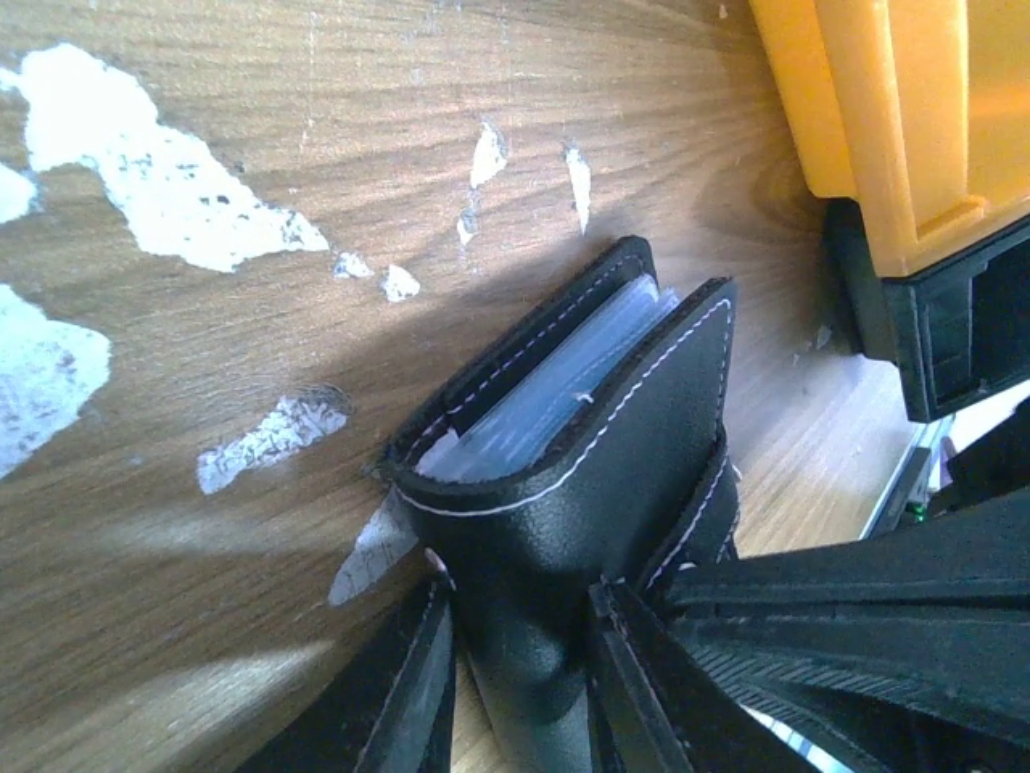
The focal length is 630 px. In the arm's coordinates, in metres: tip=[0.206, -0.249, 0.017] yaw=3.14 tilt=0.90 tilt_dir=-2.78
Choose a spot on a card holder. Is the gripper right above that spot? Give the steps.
Card holder: pixel (628, 498)
Spot straight below the gripper: (517, 619)
Offset right in the picture ≈ 0.013 m
Offset up in the picture ≈ 0.017 m
Picture right, in the arm's axes = (cos(yaw), sin(yaw)) = (cos(3.14), sin(3.14)) = (-1.000, 0.002)
Picture up, in the arm's axes = (-sin(yaw), cos(yaw)) = (-0.002, -1.000)
Move = offset right × picture right + offset up × picture up = 0.013 × (-1.000, 0.002) + 0.017 × (-0.002, -1.000) = (-0.013, -0.017) m
Target = tip + move = (0.206, -0.249) + (-0.013, -0.017) = (0.193, -0.266) m
Length of the move = √((-0.013)² + (-0.017)²) = 0.021 m
Lined up (within 0.02 m)? 0.021 ≥ 0.02, so no
